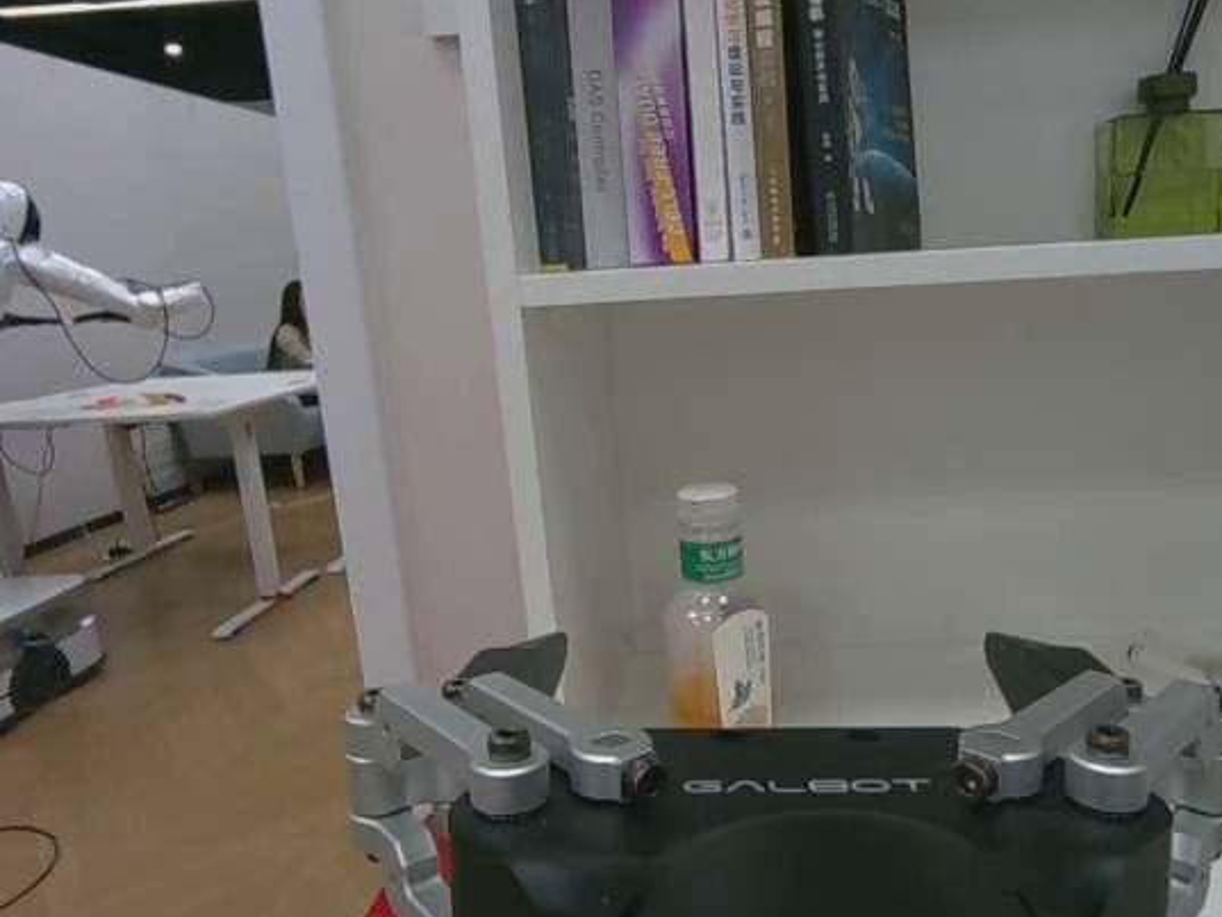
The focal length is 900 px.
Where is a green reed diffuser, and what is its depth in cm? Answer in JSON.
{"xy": [1166, 158], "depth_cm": 63.0}
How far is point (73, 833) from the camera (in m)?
1.783
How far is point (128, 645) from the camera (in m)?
2.687
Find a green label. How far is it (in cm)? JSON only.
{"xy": [720, 556], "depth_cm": 53.7}
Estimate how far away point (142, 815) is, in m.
1.828
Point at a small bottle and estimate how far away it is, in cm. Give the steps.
Position in the image: (715, 626)
Edges: (669, 608), (757, 604)
Size in pixels = √((757 - 669)² + (608 - 604)²) = 88 px
Physical size ≈ 4.9 cm
Depth = focal length × physical size / size in pixels = 900 × 4.9 / 88 = 50.1 cm
